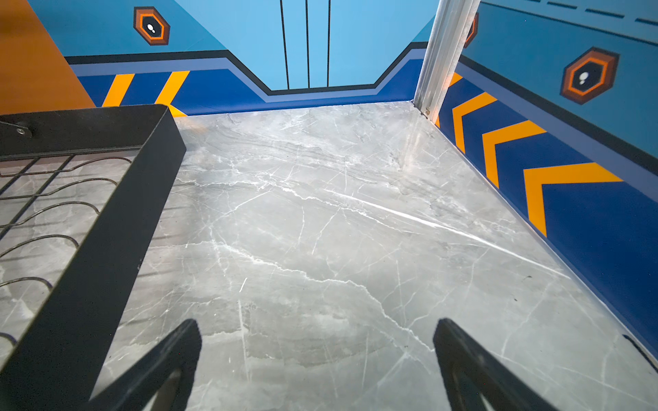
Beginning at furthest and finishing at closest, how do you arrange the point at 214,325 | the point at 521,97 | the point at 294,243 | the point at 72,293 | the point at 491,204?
the point at 521,97
the point at 491,204
the point at 294,243
the point at 214,325
the point at 72,293

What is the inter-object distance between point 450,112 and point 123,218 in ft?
1.589

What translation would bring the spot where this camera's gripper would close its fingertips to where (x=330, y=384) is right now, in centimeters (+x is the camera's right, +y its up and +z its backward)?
(0.7, -6.2, -5.4)

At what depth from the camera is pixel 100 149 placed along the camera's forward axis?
0.273m

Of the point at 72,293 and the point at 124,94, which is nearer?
the point at 72,293

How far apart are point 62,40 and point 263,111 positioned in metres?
0.285

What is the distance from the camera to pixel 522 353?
161 mm

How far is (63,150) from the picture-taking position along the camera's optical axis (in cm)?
26.7

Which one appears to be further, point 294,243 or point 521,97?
point 521,97

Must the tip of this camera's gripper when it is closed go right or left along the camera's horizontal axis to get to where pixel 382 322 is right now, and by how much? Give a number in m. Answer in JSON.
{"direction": "right", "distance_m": 0.047}

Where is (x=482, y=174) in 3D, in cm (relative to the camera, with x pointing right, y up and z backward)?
(25.6, 3.6, -36.6)

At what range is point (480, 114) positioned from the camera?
35.8cm

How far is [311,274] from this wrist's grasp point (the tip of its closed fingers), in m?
0.105

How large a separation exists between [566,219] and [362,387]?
0.288 m

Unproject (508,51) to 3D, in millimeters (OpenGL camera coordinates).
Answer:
(248, 183, -304)

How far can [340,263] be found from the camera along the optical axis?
8.09 inches

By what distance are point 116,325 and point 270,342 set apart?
111 mm

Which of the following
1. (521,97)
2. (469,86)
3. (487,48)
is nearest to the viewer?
(521,97)

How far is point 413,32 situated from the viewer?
39.2 cm

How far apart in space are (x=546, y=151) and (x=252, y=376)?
370 mm

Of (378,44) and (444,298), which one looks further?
(378,44)

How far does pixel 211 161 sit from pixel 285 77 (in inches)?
8.00

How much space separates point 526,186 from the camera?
29.8 cm

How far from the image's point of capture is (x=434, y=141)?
33.7 centimetres

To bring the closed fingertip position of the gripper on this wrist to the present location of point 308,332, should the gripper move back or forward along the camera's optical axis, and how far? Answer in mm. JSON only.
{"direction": "forward", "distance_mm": 75}

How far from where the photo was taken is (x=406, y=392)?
0.146 metres

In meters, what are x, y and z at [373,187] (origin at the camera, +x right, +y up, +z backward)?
(0.061, 0.012, -0.272)
